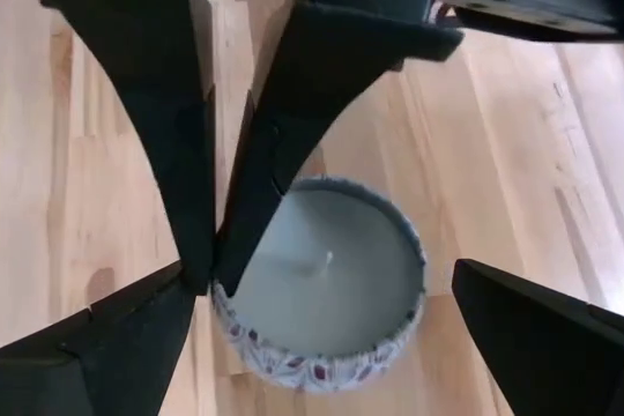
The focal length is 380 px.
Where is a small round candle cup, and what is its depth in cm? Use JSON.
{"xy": [319, 317], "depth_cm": 7.4}
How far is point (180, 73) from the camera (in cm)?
5.0
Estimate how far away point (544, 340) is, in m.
0.074
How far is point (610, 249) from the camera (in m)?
0.263
